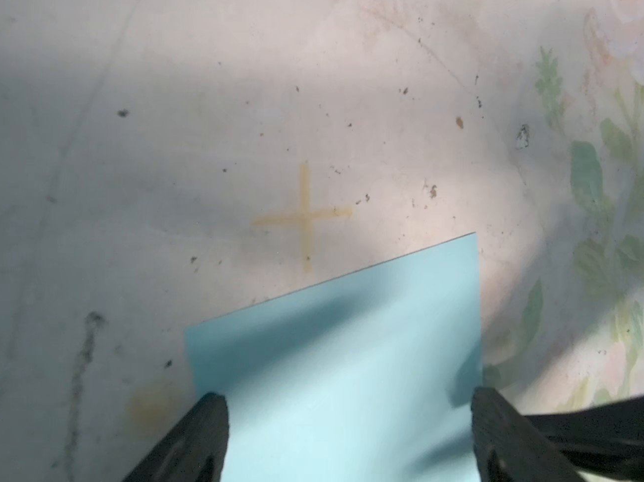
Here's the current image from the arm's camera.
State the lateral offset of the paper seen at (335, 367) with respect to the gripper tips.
It's 0.5 cm left.
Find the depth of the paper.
It's about 11.3 cm away.
